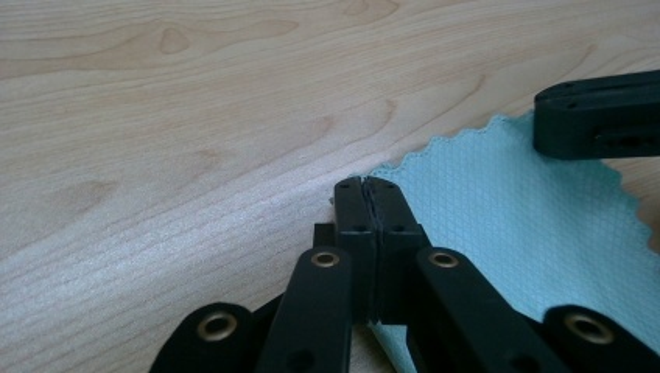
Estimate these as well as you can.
### Looking at this photo, what's the depth of the spot at pixel column 368, row 331?
9.6 cm.

### how far away is the teal cloth at column 516, row 226 from the camera in this shot
12.2 cm.

### Give me the range from the camera to the spot at pixel column 125, row 159.
11.3 cm.

### what depth is the spot at pixel column 260, row 229 at
11.4 cm.

### How far does the spot at pixel column 204, row 28 lie from the point of view of this shot?
14.9 cm.

### The spot at pixel column 383, row 336 is how far from the camera?
8.6 cm.

### What's the depth of the spot at pixel column 589, row 70 in this frame?
21.4 cm.

